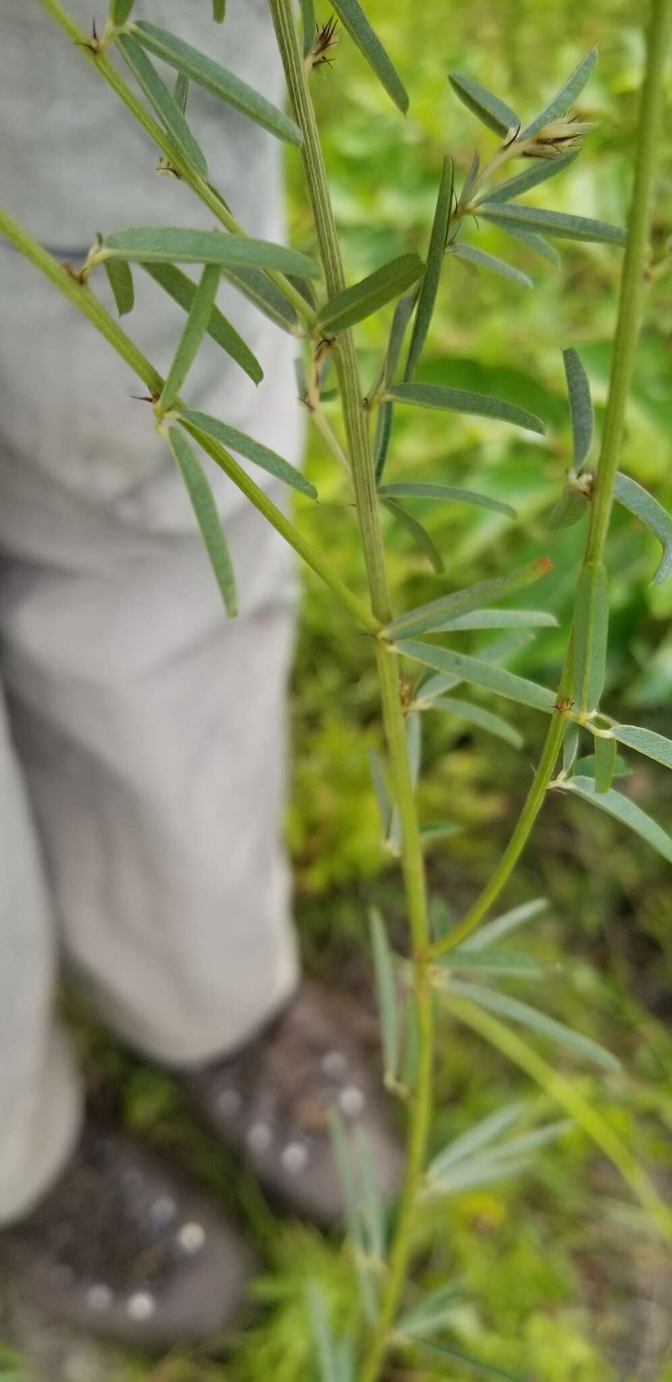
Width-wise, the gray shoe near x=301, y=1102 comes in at 12 centimeters.
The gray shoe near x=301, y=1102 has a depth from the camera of 73 centimeters.
